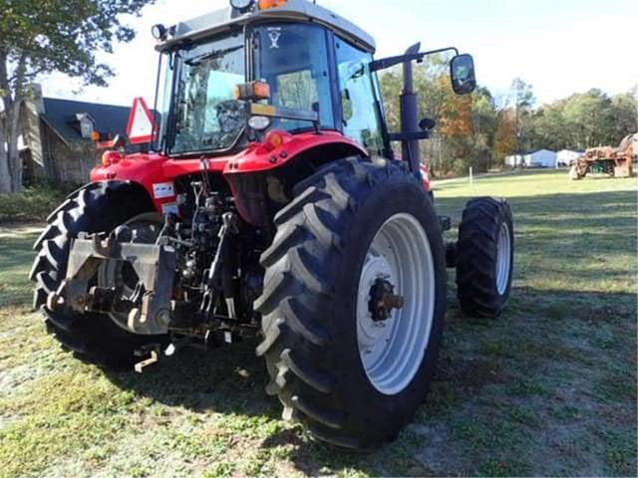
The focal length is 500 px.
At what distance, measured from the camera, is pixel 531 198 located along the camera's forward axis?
1605cm

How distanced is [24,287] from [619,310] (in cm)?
677

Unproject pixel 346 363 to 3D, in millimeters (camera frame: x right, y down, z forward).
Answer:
(123, 563, 2250)

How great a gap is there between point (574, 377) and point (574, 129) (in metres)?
76.9

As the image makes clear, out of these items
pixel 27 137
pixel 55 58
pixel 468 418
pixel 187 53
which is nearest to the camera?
pixel 468 418

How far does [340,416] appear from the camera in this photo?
7.32 ft

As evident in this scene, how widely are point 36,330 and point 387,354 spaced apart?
135 inches

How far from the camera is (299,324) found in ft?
7.09

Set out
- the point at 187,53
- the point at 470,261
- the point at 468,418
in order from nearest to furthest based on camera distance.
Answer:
the point at 468,418 < the point at 187,53 < the point at 470,261

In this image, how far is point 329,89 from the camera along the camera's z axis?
3195mm

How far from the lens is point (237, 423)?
9.18 feet

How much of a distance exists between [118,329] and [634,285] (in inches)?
198

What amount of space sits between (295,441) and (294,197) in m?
1.27

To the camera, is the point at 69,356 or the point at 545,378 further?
the point at 69,356

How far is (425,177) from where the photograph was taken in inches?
191

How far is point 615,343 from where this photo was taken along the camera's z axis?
3.78 meters

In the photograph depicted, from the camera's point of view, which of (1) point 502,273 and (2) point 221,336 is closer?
(2) point 221,336

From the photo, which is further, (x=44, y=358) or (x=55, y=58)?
(x=55, y=58)

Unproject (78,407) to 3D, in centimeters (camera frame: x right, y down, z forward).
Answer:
(-146, 102, 303)

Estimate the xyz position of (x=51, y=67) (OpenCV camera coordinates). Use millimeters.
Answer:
(-10192, -6548, 19031)

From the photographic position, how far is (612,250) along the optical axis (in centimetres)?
704

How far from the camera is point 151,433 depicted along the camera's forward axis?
9.00 ft

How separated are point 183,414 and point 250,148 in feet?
5.26
